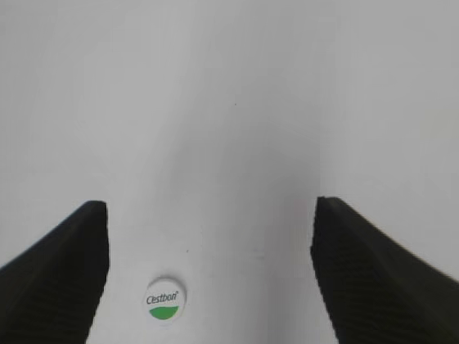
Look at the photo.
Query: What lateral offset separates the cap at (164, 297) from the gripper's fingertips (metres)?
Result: I'd say 0.034 m left.
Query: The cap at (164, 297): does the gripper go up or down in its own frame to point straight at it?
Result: Move the gripper down.
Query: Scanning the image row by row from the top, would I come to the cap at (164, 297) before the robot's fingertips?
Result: No.
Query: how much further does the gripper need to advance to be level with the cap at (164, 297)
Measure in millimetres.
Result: About 127 mm along the axis.
